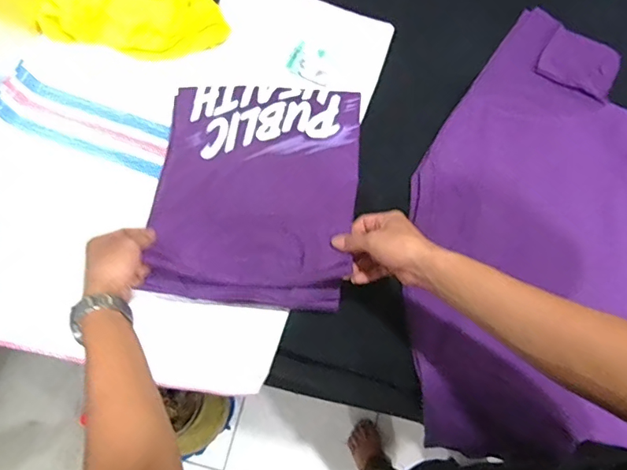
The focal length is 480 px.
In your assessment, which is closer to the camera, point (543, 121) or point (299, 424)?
point (543, 121)

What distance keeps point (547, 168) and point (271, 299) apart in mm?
484

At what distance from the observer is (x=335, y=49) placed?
836 mm

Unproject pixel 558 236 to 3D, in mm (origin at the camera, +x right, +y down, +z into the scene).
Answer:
(369, 3, 728)

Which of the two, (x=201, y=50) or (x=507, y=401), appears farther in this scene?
(x=201, y=50)

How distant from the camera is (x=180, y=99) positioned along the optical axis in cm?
75.7

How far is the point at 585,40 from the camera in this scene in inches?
33.06

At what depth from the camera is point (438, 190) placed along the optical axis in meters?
0.75

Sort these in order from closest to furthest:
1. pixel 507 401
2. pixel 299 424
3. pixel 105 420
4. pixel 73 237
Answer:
pixel 105 420
pixel 507 401
pixel 73 237
pixel 299 424

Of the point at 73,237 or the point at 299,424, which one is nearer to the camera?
the point at 73,237

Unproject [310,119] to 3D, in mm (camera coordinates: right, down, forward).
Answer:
(-4, -172, 720)

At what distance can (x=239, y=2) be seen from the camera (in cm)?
84.8

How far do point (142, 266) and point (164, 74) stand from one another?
1.223ft

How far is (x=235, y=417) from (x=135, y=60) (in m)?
0.99

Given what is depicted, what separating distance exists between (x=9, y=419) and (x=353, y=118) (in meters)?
0.89

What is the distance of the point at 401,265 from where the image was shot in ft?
1.80

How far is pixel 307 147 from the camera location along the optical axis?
70.4cm

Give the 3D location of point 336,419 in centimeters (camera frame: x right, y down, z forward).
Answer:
(6.6, 52.5, 137.2)

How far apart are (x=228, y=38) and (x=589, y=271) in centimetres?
69.1

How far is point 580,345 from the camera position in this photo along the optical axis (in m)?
0.45

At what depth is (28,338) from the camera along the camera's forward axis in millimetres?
743

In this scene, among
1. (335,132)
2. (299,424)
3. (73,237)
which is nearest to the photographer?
(335,132)

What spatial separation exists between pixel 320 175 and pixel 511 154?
320 millimetres
